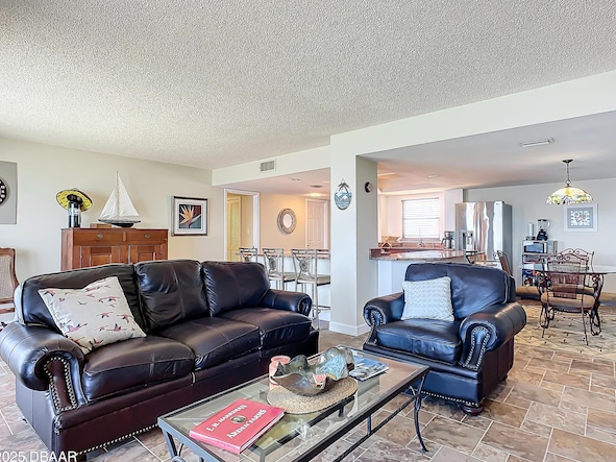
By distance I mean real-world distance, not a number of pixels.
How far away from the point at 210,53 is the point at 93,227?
3682mm

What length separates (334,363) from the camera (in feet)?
5.84

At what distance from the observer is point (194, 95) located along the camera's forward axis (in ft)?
10.7

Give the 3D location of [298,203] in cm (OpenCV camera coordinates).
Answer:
(-22, -66, 879)

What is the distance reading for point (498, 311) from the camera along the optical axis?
2556mm

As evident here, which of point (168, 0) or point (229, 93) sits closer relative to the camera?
point (168, 0)

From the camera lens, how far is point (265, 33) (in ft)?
7.38

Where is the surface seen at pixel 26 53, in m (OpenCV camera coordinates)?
(-1.93, -1.22, 2.52)

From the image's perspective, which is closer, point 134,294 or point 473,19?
point 473,19

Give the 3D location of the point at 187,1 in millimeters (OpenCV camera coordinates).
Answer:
(-645, -1227, 1940)

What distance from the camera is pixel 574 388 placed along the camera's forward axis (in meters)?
2.74

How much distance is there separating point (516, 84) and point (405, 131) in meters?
1.15

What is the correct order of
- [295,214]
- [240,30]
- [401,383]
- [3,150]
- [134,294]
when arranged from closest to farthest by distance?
[401,383], [240,30], [134,294], [3,150], [295,214]

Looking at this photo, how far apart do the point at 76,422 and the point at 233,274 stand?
1.75 metres

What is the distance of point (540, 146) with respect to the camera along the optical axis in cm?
391

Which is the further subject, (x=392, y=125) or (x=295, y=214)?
(x=295, y=214)

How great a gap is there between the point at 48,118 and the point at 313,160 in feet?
10.3

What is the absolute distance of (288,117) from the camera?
3828 mm

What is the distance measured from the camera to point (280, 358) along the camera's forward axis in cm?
189

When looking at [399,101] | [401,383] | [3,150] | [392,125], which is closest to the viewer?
[401,383]

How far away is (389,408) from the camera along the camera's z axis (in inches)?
96.7

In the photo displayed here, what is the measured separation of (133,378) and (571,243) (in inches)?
294

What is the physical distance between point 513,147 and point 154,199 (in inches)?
211
